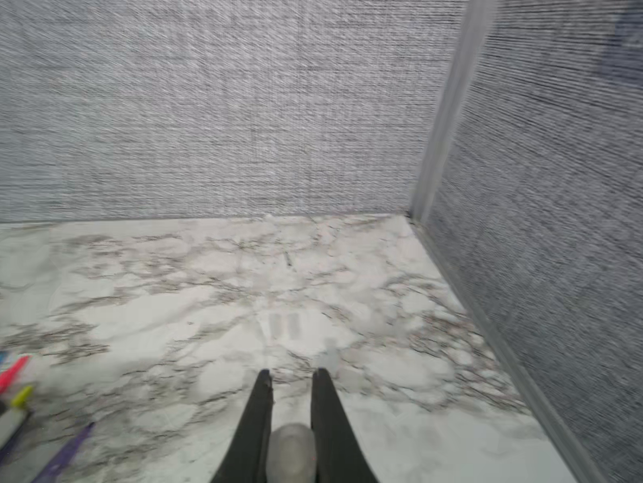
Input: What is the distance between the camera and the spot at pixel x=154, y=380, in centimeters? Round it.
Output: 34 cm
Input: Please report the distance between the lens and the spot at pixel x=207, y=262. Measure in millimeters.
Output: 510 mm
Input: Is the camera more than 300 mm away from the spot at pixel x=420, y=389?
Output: yes
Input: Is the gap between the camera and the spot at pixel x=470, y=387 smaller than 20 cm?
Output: no
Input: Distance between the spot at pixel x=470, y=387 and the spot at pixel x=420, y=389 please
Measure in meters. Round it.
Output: 0.07 m
